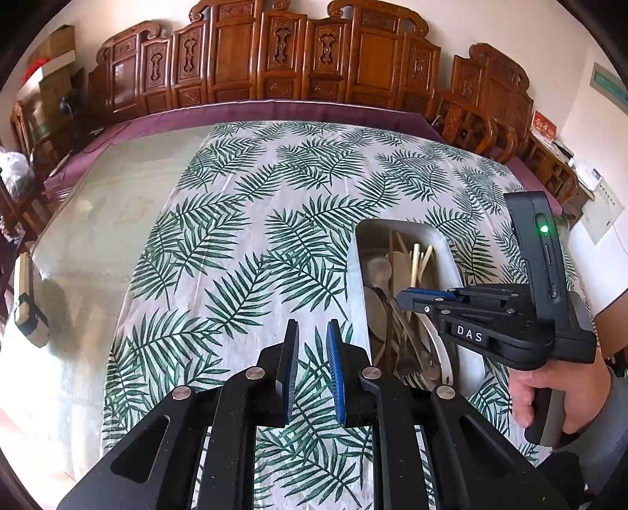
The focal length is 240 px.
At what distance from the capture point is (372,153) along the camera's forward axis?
1.548ft

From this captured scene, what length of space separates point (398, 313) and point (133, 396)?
308 mm

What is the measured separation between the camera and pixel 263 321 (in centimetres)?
25.0

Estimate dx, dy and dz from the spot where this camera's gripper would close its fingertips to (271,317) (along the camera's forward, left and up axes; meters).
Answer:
(0.122, 0.045, -0.019)

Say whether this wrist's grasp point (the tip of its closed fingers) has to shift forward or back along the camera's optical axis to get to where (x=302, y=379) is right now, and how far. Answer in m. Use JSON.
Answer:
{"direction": "forward", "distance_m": 0.088}

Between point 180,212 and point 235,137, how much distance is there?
25.8 cm

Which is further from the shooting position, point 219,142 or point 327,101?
point 327,101

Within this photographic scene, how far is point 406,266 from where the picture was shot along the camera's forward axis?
268 millimetres

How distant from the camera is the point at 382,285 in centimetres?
25.9

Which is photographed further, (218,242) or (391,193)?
(391,193)

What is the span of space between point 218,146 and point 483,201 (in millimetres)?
602

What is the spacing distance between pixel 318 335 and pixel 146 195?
0.387 meters

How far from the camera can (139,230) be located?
30.6cm

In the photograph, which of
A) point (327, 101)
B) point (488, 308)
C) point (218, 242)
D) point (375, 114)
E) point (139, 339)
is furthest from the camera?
point (327, 101)

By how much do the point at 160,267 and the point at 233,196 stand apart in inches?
6.29

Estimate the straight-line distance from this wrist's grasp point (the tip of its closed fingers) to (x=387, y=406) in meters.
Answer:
0.071

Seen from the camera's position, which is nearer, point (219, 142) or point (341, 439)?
point (341, 439)

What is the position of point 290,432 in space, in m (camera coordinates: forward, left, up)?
(0.187, 0.022, -0.154)

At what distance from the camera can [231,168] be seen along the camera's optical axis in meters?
0.403

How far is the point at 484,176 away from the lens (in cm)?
51.0

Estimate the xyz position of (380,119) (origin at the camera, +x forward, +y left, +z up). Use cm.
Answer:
(88.6, -29.0, 64.4)

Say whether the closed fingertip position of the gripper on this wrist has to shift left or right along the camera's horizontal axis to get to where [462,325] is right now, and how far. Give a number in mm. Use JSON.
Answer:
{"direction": "right", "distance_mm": 98}

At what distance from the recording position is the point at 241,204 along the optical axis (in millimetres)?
347

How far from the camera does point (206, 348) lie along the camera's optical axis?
225 millimetres

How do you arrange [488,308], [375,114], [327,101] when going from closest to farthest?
[488,308], [375,114], [327,101]

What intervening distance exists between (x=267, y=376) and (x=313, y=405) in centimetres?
15.6

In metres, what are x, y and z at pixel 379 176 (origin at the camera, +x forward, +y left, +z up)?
(0.424, -0.124, 0.172)
